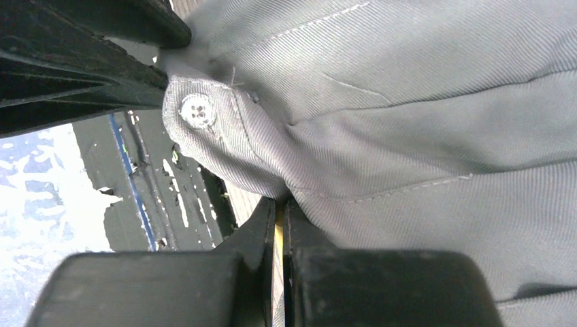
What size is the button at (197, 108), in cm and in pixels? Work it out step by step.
Actual span: about 1.4 cm
Edges: (197, 93), (197, 128)
Span in pixels = 128 - 93 = 35 px
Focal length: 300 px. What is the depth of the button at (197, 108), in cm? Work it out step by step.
Distance = focal length * actual span / span in pixels = 300 * 1.4 / 35 = 12.0 cm
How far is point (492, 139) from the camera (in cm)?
10.6
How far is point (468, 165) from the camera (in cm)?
10.9
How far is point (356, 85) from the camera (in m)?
0.112
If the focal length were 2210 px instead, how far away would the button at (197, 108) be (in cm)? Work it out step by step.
Distance = focal length * actual span / span in pixels = 2210 * 1.4 / 35 = 88.4 cm
